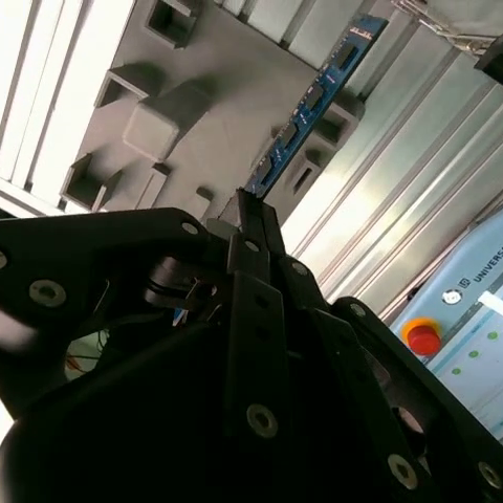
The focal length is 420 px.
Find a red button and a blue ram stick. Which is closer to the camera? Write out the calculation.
Red button: pixel (423, 340), depth ≈ 39.4 cm
Blue ram stick: pixel (361, 36), depth ≈ 15.6 cm
Compare the depths: 15.6 < 39.4
Answer: blue ram stick
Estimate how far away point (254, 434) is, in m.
0.062
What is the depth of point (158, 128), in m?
0.238
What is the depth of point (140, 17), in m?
0.337
